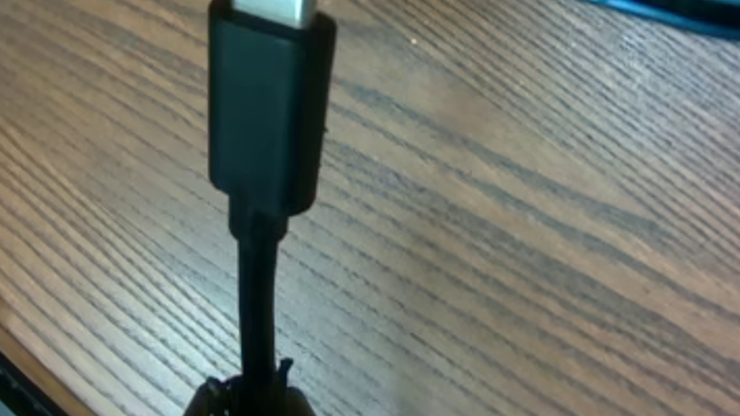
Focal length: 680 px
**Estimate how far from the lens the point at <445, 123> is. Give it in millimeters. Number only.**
229

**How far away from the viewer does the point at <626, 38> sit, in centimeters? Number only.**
21.6

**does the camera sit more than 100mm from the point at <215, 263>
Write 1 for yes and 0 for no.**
1

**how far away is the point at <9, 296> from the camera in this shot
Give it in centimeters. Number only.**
27.0

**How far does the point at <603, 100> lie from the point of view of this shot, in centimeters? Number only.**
22.0

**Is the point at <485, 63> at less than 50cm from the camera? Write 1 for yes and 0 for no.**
1

